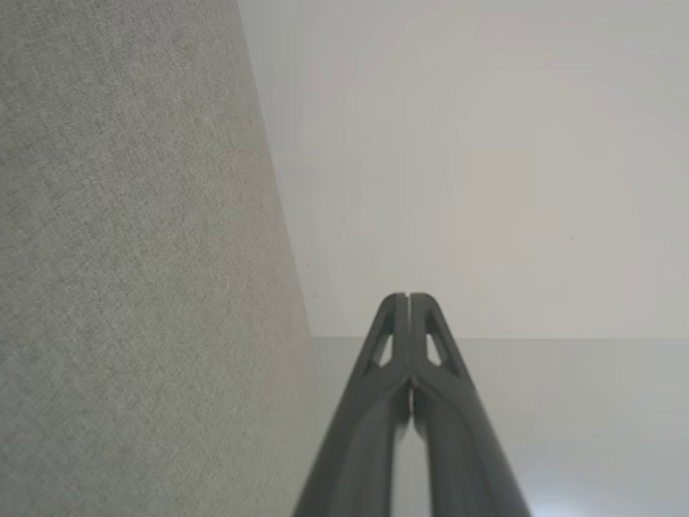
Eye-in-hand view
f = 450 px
Give me the depth of the grey fabric tabletop seen at (41, 236). [centimetres]
About 16.7 cm
Give me the depth of the surface at (172, 318). [centimetres]
About 24.2 cm
Give me the depth of the surface at (295, 313). [centimetres]
About 46.9 cm
Give me the depth of the surface at (198, 351). [centimetres]
About 26.8 cm
Give me the depth of the surface at (137, 272). [centimetres]
About 21.5 cm
Give me the depth of the surface at (33, 52). [centimetres]
About 16.0 cm
Estimate how far from the lens the surface at (13, 299) is. [centimetres]
About 15.8 cm
